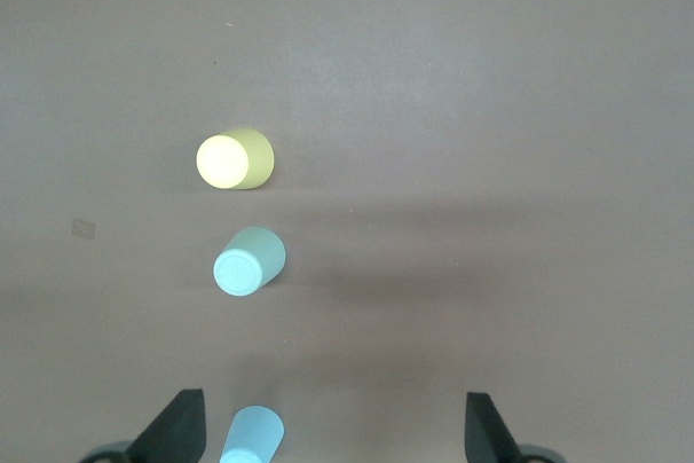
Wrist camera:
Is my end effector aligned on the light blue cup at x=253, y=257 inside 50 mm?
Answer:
nope
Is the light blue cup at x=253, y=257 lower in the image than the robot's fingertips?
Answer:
nope
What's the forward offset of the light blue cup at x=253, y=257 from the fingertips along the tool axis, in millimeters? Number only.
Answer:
341
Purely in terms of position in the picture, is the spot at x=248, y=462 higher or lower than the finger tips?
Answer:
lower
